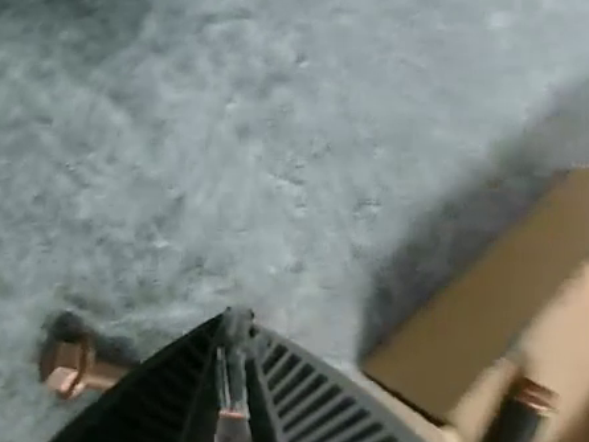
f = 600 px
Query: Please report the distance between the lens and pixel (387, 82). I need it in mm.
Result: 230
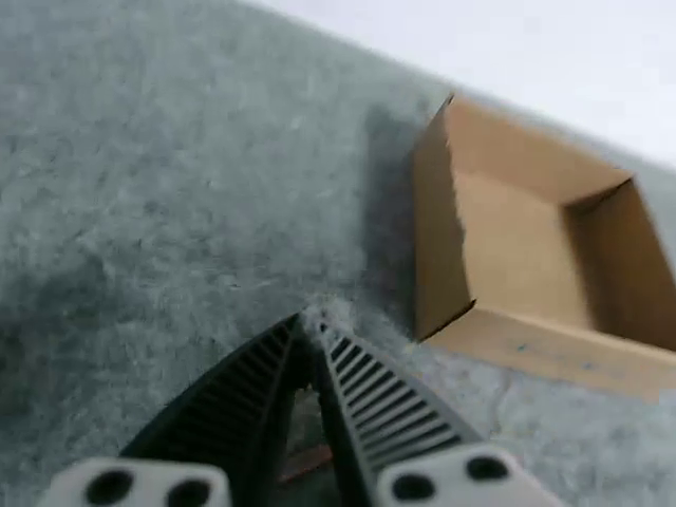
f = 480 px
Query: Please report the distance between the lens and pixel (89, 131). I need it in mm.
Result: 243
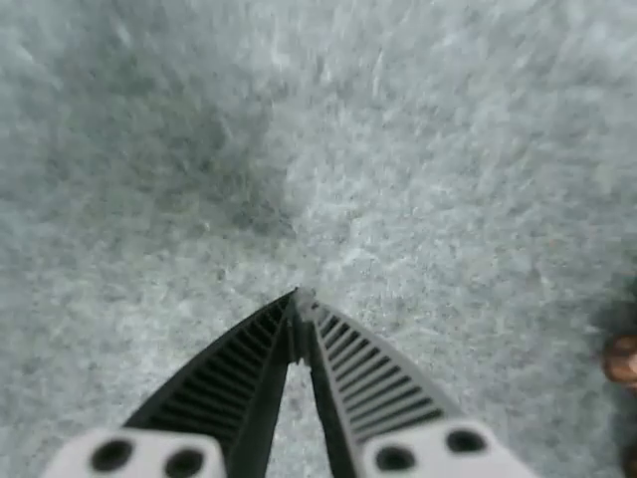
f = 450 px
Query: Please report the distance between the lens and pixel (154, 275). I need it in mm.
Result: 157
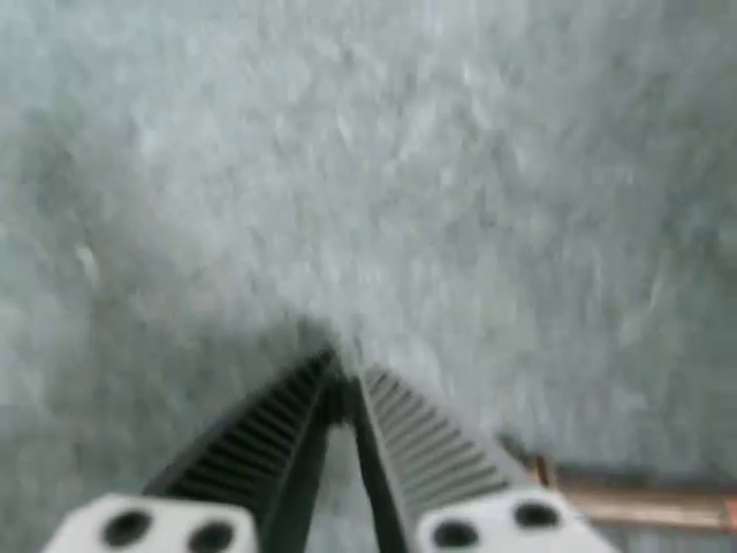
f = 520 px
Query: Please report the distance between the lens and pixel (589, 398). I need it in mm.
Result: 129
